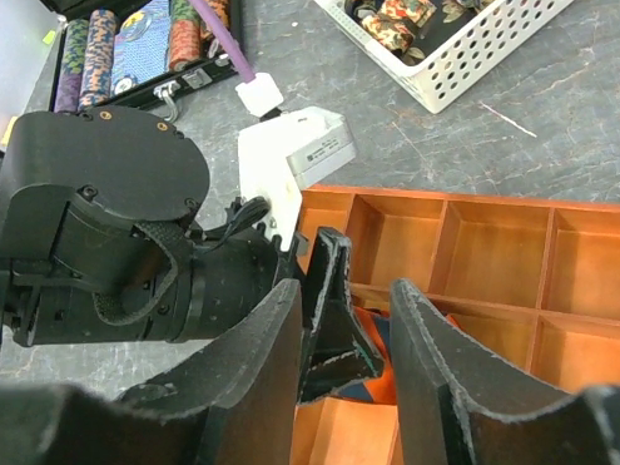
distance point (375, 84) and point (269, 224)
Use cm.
34.5
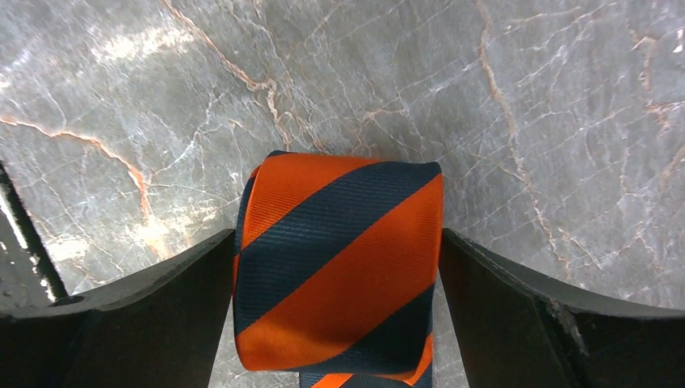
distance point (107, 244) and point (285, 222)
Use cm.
9.7
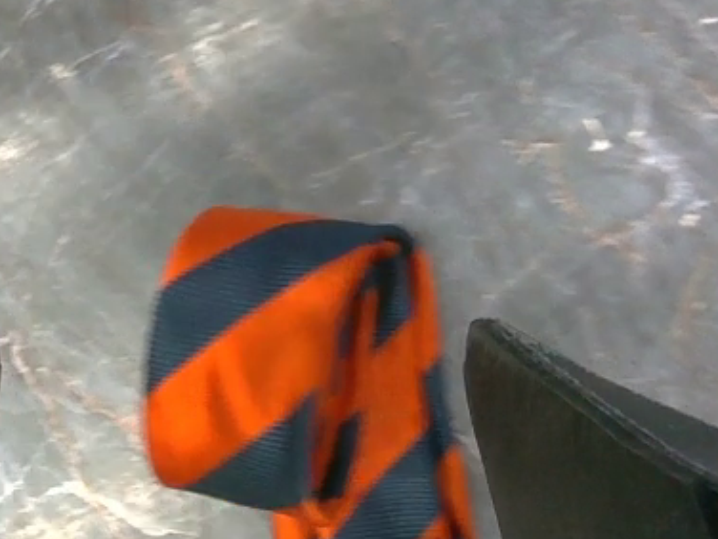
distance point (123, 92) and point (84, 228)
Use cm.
4.1
